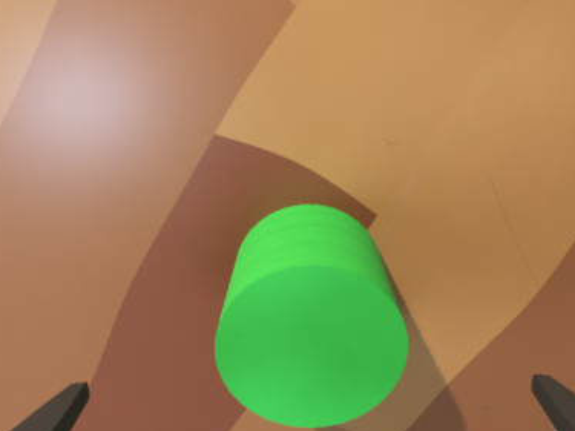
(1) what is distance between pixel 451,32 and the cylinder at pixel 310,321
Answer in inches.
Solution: I'd say 3.4 in.
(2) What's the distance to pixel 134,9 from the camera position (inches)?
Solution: It's 4.9 in away.
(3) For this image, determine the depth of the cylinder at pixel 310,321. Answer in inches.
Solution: Close to 4.4 in.
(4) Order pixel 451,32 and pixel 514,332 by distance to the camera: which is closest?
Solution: Pixel 451,32 is in front.
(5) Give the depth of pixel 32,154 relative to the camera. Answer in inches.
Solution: It's roughly 5.5 in from the lens.
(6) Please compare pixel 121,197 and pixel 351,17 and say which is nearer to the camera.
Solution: Pixel 351,17.
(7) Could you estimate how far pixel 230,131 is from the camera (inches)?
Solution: That's 5.4 in.
